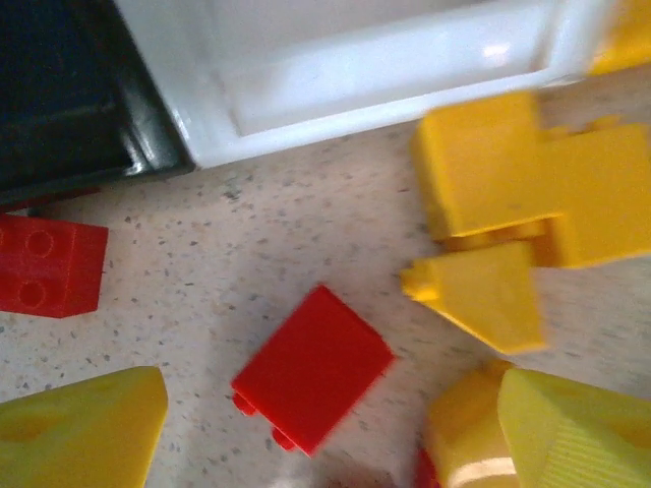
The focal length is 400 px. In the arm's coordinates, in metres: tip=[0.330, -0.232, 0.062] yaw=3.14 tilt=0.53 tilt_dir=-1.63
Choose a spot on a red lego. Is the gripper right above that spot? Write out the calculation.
Red lego: pixel (313, 366)
Going straight down, the gripper lands at: (329, 367)
Error right in the picture ≈ -0.004 m
Error up in the picture ≈ 0.000 m
Picture right, in the arm's axes = (cos(yaw), sin(yaw)) = (cos(3.14), sin(3.14)) = (-1.000, 0.002)
Picture up, in the arm's axes = (-sin(yaw), cos(yaw)) = (-0.002, -1.000)
Move = error right · picture right + error up · picture up = -0.004 · (-1.000, 0.002) + 0.000 · (-0.002, -1.000) = (0.004, 0.000) m
New position = tip + move = (0.330, -0.232) + (0.004, 0.000) = (0.334, -0.232) m
Length of the move = √(0.004² + 0.000²) = 0.004 m
Lined up (within 0.02 m)? 0.004 < 0.02, so yes
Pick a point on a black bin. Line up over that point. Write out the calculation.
Black bin: pixel (61, 102)
Going straight down, the gripper lands at: (329, 367)
Error right in the picture ≈ -0.069 m
Error up in the picture ≈ 0.071 m
Picture right, in the arm's axes = (cos(yaw), sin(yaw)) = (cos(3.14), sin(3.14)) = (-1.000, 0.002)
Picture up, in the arm's axes = (-sin(yaw), cos(yaw)) = (-0.002, -1.000)
Move = error right · picture right + error up · picture up = -0.069 · (-1.000, 0.002) + 0.071 · (-0.002, -1.000) = (0.069, -0.071) m
New position = tip + move = (0.330, -0.232) + (0.069, -0.071) = (0.399, -0.303) m
Length of the move = √(0.069² + (-0.071)²) = 0.099 m
Lined up before moving (within 0.02 m)? 0.099 ≥ 0.02, so no
